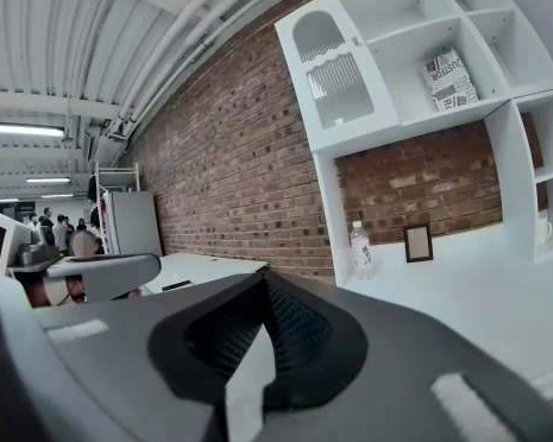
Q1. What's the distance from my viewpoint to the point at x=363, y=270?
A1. 65.2 centimeters.

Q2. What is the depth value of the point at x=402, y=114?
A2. 57.2 centimeters.

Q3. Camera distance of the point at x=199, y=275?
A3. 107.4 centimeters.

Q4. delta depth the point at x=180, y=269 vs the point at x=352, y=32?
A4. 84.2 centimeters.

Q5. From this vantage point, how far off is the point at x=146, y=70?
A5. 102.6 centimeters.

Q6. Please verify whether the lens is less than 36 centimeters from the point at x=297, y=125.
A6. No.

